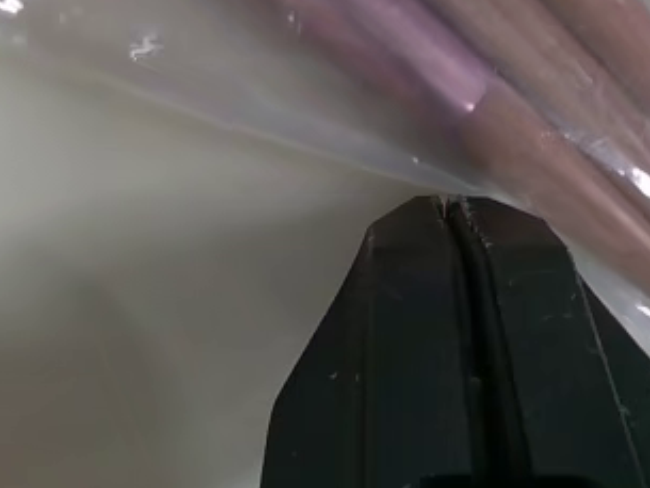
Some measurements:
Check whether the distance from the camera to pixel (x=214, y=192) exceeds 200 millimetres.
no
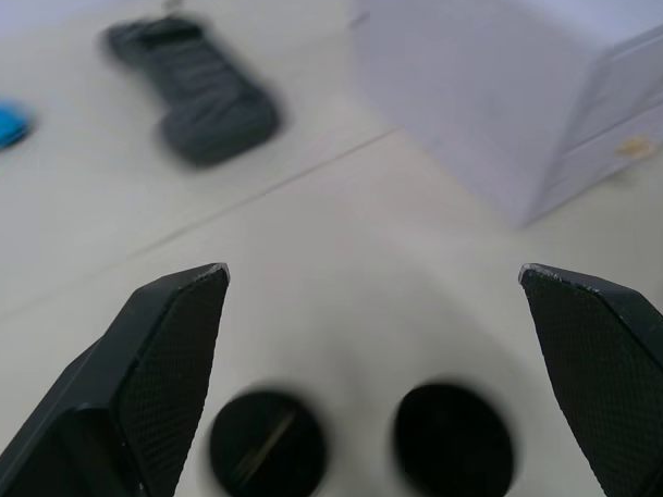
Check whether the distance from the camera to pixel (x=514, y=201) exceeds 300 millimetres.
no
